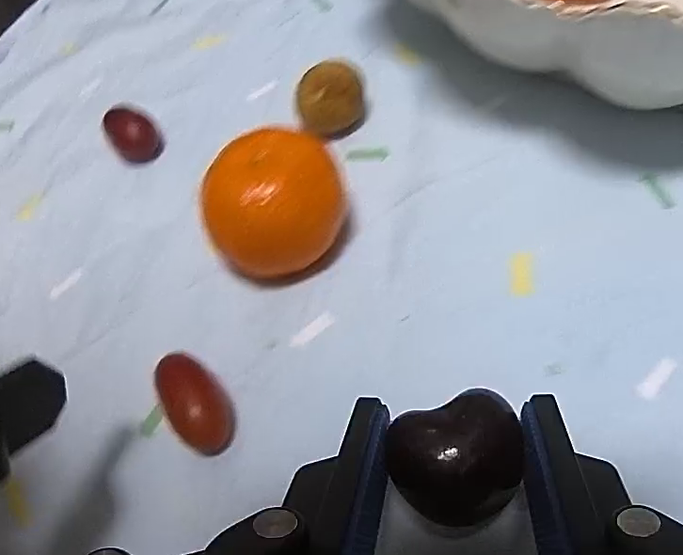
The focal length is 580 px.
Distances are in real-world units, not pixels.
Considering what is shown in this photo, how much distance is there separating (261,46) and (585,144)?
0.154 m

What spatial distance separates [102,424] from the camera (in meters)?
0.159

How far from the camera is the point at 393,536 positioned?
0.129 m

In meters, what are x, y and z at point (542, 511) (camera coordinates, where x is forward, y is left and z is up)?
(0.087, -0.032, -0.039)

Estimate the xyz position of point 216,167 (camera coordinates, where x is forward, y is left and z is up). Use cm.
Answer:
(16.9, 3.8, 3.2)

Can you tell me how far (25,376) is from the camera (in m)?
0.110

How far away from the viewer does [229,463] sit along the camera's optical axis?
14.7 cm

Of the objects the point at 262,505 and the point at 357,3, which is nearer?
the point at 262,505

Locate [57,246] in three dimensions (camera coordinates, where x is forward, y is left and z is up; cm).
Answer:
(20.3, 10.9, 1.1)

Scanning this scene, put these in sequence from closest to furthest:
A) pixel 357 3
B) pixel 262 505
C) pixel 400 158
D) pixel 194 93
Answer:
pixel 262 505
pixel 400 158
pixel 194 93
pixel 357 3

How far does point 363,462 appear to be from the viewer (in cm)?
9.7

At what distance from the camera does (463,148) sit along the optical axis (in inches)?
7.82

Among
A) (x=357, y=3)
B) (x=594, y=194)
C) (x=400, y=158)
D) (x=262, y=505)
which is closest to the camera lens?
(x=262, y=505)

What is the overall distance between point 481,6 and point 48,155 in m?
0.193

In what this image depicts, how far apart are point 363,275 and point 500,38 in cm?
8.8

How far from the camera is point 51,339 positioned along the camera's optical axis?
18.0 centimetres

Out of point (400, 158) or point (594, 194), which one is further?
point (400, 158)

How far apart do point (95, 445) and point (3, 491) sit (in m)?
0.039

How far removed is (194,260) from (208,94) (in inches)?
3.53

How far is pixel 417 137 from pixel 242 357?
0.330 ft

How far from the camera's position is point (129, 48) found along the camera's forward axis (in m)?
0.274

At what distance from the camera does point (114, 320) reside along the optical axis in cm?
18.0

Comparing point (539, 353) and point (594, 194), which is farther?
point (594, 194)
